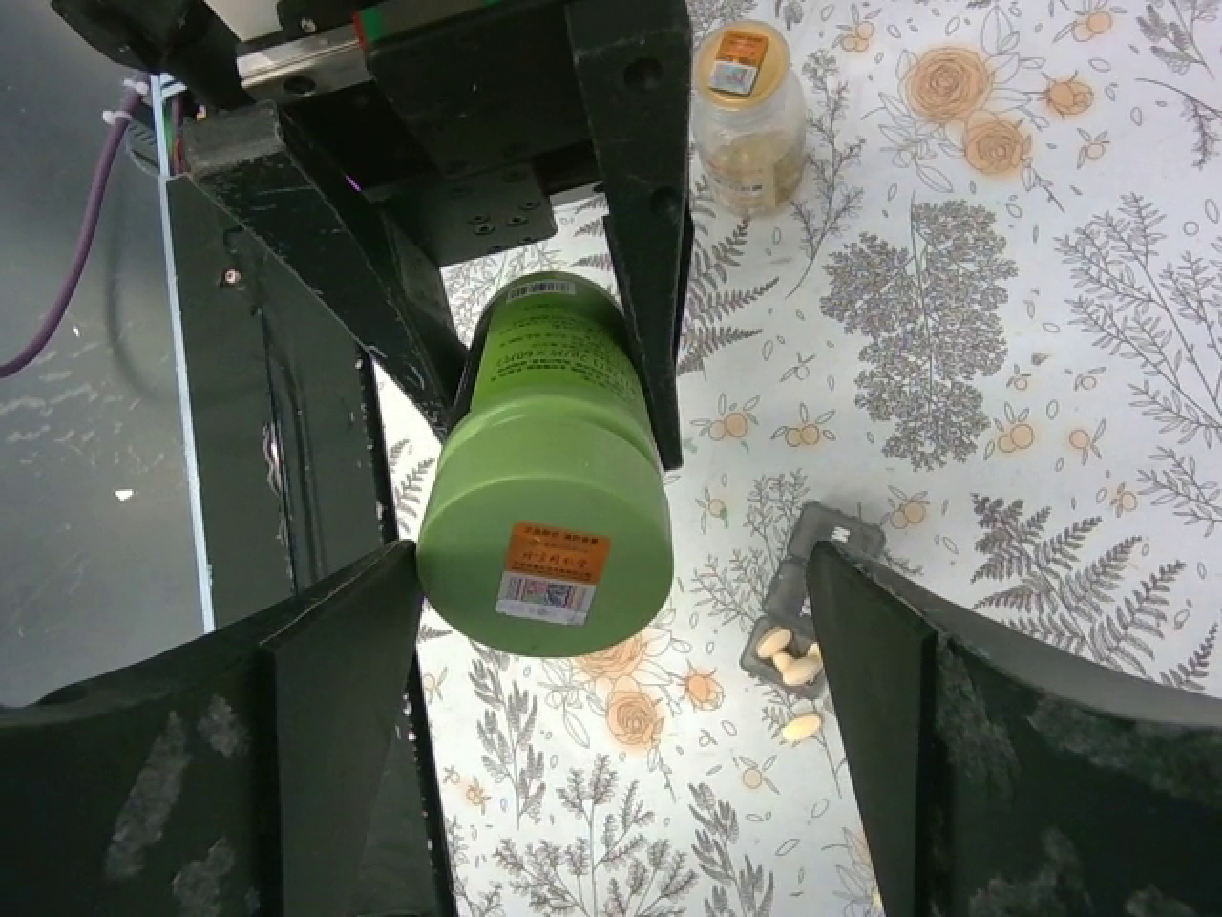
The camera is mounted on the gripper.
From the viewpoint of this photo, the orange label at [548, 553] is 0.140 metres away.
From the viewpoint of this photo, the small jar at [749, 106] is 0.296 metres away.
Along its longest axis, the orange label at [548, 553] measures 0.018 metres.
